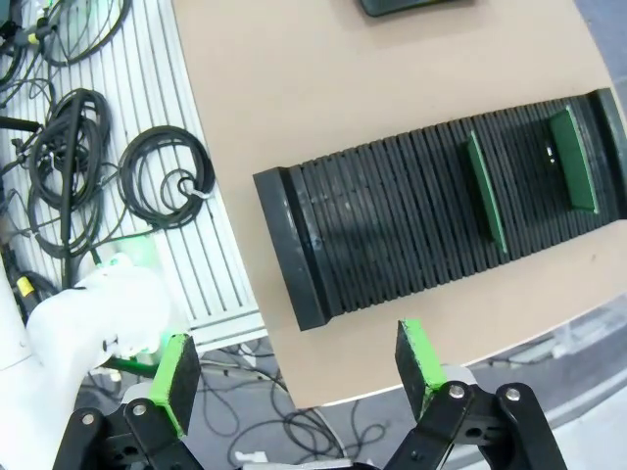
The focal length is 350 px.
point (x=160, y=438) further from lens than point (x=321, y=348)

No.

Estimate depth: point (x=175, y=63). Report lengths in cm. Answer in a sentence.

Point (x=175, y=63) lies at roughly 56.3 cm from the camera.

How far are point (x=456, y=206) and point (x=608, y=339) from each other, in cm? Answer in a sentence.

distance from point (x=456, y=206) to point (x=608, y=339) is roughly 162.7 cm

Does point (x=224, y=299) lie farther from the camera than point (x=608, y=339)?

No.

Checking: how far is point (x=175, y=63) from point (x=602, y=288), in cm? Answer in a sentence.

The distance separating point (x=175, y=63) and point (x=602, y=288) is roughly 79.6 cm.

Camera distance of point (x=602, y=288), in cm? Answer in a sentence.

The distance from the camera to point (x=602, y=288) is 38.4 cm.

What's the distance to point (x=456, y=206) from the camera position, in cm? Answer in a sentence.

Point (x=456, y=206) lies at roughly 37.4 cm from the camera.

